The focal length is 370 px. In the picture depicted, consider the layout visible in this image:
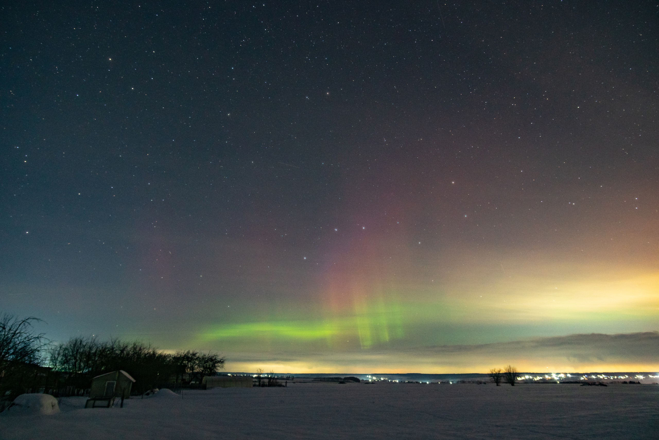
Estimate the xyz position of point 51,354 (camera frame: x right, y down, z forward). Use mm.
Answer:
(-24734, 11949, 33031)

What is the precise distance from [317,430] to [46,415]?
44.3ft

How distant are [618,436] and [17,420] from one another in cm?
2350

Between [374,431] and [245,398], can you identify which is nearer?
[374,431]

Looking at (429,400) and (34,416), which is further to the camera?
(429,400)

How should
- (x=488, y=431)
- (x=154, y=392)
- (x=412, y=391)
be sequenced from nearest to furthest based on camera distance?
(x=488, y=431), (x=154, y=392), (x=412, y=391)

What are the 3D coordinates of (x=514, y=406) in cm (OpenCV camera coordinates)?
(1192, 1201, 2394)

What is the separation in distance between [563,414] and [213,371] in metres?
66.7

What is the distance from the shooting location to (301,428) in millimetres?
15219

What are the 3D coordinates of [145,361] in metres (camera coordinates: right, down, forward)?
(-21.07, 16.18, 42.44)

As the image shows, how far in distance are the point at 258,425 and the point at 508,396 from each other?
94.3 feet

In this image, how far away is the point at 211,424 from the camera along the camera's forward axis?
16.1 meters

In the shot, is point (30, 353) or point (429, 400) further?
point (429, 400)

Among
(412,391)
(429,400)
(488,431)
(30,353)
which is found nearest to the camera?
(488,431)

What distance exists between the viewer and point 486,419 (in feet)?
57.7

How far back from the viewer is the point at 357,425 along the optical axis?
625 inches

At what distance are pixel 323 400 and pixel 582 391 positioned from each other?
3041 cm

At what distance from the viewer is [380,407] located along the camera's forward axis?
25.0 metres

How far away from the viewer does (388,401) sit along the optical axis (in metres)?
30.9

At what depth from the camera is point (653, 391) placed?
40.5 metres

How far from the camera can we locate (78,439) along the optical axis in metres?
12.0

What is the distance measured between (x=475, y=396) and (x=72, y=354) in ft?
133

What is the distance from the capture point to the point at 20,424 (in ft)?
48.8
